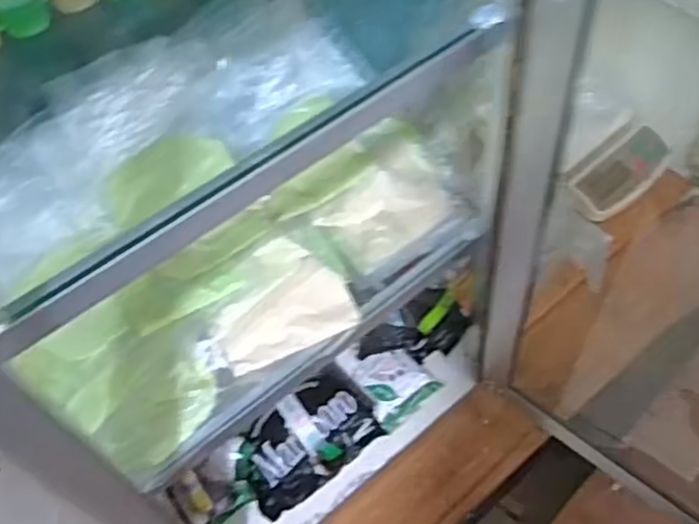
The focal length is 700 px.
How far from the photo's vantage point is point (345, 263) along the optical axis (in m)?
0.54

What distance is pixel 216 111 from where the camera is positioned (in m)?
0.56

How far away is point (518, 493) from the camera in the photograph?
1441 mm

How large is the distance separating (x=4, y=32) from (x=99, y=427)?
0.836 feet

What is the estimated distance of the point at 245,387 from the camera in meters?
0.51

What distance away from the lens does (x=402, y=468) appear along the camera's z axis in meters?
0.73

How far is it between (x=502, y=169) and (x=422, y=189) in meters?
0.11

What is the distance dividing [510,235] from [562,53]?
0.575 ft

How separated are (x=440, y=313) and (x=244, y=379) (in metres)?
0.23

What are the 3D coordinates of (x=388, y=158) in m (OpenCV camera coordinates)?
(0.032, -0.085, 0.564)

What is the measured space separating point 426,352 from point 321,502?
0.17 m

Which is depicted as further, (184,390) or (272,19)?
(272,19)

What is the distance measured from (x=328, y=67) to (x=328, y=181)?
0.323ft

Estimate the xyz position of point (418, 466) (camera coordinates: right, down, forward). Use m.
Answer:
(0.071, 0.205, 0.730)

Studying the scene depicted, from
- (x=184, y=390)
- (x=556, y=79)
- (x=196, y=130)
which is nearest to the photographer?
(x=556, y=79)

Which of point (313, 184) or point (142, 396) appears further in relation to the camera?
point (313, 184)

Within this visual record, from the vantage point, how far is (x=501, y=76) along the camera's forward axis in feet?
1.34

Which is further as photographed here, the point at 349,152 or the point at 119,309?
the point at 349,152

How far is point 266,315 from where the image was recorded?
517 millimetres

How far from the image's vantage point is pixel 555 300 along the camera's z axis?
79.6 cm

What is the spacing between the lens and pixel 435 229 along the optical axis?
21.61 inches

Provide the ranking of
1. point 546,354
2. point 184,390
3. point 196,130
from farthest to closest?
point 546,354 > point 196,130 > point 184,390

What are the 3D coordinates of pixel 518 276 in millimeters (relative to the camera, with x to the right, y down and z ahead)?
(127, 10, 526)
